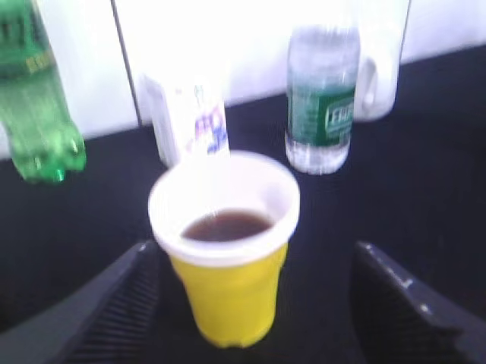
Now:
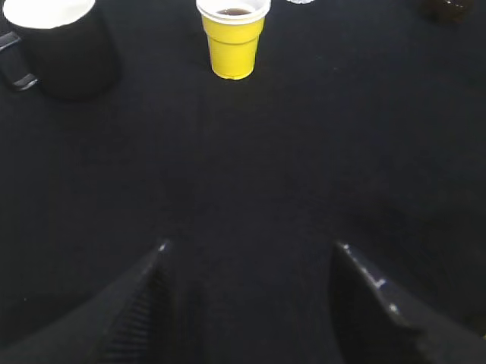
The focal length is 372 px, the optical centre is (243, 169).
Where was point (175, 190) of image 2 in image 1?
out of view
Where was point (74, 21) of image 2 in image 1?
out of view
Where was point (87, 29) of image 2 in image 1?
out of view
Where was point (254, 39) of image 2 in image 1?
[274, 275]
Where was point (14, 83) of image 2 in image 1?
out of view
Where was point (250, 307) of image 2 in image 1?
out of view
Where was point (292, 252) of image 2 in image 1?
out of view
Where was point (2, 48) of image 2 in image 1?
out of view
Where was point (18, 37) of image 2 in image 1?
out of view
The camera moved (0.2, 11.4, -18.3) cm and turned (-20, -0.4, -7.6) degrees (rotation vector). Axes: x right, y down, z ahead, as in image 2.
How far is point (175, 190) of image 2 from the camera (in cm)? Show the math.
Same point in image 1: out of view, so can't triangulate
Depth ≈ 31.8 cm
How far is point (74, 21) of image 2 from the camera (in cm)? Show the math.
Same point in image 1: out of view, so can't triangulate
Depth ≈ 32.6 cm
